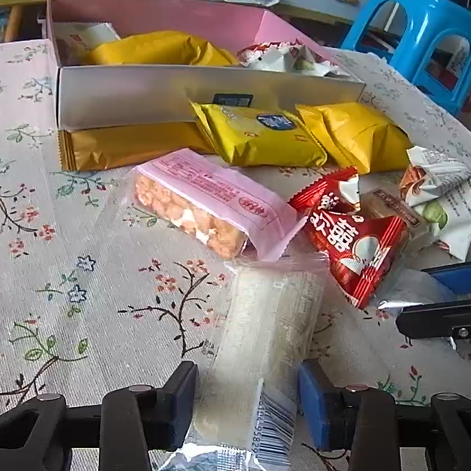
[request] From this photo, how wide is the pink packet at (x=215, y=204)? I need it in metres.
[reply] 0.041 m
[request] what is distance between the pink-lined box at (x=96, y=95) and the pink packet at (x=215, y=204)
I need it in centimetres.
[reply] 11.7 cm
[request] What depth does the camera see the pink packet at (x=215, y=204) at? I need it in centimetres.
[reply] 20.3 cm
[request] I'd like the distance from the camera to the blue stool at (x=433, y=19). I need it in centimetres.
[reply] 92.0 cm
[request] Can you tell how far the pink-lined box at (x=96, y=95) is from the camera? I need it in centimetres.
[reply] 23.6 cm
